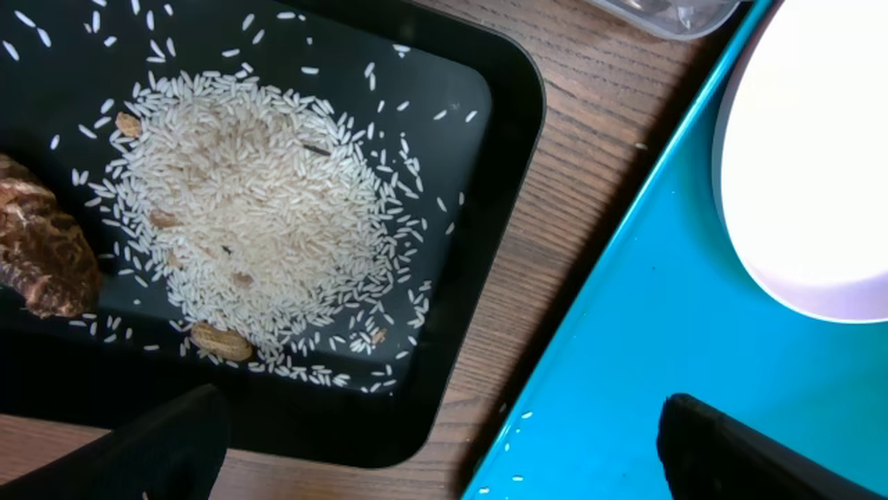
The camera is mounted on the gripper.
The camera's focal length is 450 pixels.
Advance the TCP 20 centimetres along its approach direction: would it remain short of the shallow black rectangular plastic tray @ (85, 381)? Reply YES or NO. NO
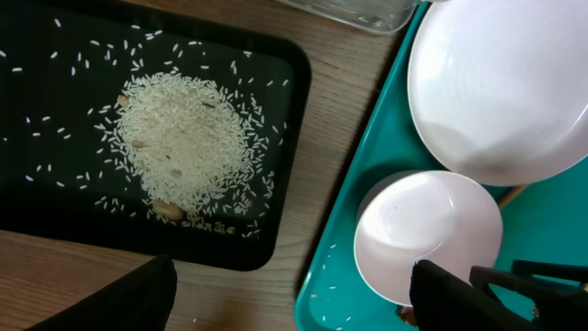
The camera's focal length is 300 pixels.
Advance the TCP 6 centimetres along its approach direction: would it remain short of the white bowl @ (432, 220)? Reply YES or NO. YES
